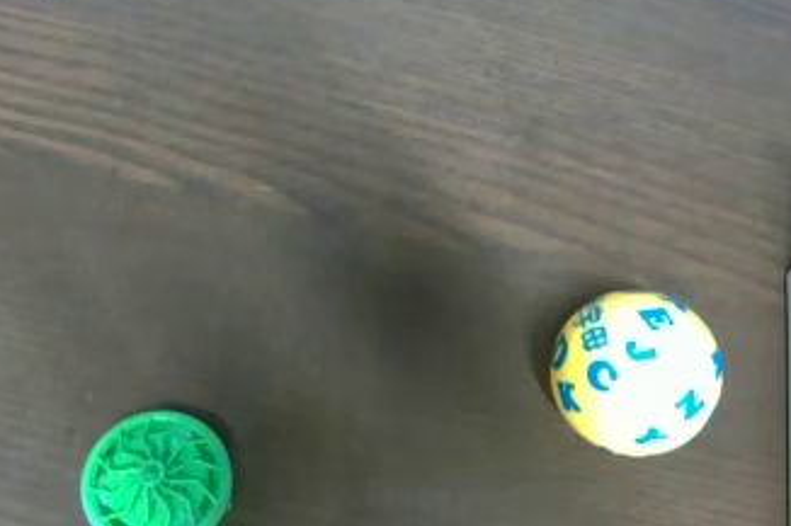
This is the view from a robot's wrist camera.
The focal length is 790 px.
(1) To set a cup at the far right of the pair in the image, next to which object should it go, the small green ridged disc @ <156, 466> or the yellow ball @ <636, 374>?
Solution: The yellow ball
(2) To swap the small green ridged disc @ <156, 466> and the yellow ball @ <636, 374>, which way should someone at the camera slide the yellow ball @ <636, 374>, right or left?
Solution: Left
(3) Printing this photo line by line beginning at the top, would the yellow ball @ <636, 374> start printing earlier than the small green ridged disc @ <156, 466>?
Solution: Yes
